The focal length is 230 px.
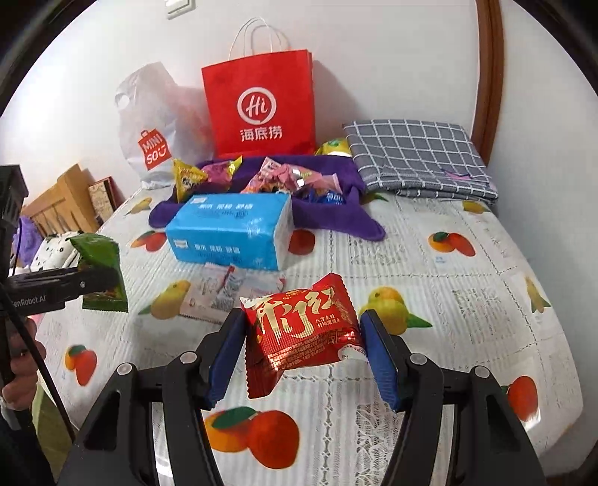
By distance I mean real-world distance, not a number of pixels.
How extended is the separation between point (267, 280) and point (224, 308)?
2.57 inches

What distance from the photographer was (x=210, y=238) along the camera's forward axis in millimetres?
258

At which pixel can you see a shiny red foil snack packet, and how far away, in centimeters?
[303,333], 9.9 centimeters

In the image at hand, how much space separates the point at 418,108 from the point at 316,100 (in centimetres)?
26.6

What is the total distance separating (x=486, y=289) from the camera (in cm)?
22.6

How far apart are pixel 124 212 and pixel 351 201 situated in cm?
52.3

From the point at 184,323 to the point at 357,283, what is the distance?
198mm

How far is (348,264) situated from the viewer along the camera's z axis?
0.908 feet

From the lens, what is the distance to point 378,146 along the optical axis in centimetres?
44.4

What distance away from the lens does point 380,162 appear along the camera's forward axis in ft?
1.34

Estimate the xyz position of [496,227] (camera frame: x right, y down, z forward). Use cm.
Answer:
(35.7, -5.0, 31.4)

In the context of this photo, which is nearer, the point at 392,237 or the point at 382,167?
the point at 392,237

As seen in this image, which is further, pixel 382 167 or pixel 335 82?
pixel 335 82

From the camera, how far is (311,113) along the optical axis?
16.30 inches

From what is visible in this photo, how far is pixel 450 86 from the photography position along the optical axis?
1.269 feet

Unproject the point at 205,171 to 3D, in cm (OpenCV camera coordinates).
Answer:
(-18.1, -15.5, 37.9)

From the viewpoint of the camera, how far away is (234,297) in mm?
217

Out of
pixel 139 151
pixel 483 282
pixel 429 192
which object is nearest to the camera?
pixel 483 282
